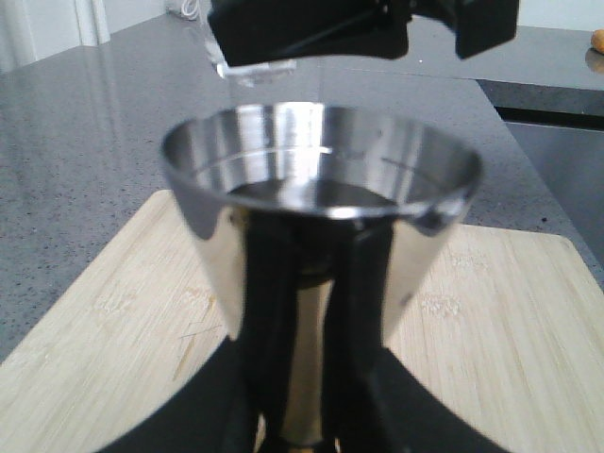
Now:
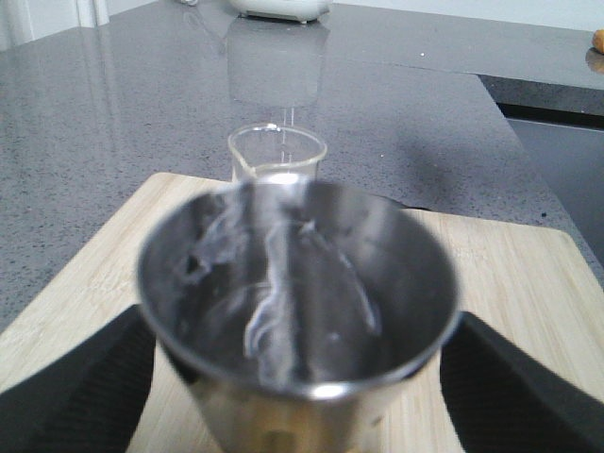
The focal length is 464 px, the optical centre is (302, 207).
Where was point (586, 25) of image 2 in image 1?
[585, 25]
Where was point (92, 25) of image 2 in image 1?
[94, 43]
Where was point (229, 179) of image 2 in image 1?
hidden
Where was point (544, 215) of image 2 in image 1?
[544, 220]
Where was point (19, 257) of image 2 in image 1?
[25, 278]
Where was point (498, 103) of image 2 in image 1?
[497, 107]
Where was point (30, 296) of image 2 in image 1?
[36, 318]
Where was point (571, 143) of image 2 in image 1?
[573, 145]
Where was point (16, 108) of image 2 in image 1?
[20, 129]
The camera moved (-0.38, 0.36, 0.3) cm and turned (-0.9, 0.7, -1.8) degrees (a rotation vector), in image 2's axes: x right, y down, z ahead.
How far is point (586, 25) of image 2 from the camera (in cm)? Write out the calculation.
In image 1: (585, 25)
Lens distortion: small
Without the rotation = (585, 25) rotated by (0.9, -0.7, 1.8) degrees = (585, 27)
Disparity in y = 27 − 25 = 2 px, too small to triangulate
Depth ≈ 115.1 cm
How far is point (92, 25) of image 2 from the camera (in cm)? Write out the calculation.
In image 1: (94, 43)
Lens distortion: small
Without the rotation = (94, 43) rotated by (0.9, -0.7, 1.8) degrees = (91, 27)
Disparity in y = 27 − 25 = 2 px, too small to triangulate
Depth ≈ 75.2 cm
